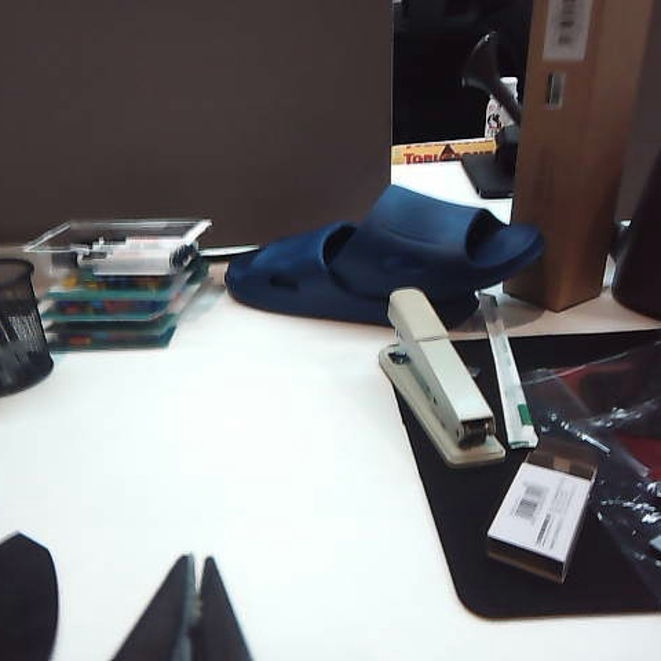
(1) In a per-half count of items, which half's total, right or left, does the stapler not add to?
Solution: left
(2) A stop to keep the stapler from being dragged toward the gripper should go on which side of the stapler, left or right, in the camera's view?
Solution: left
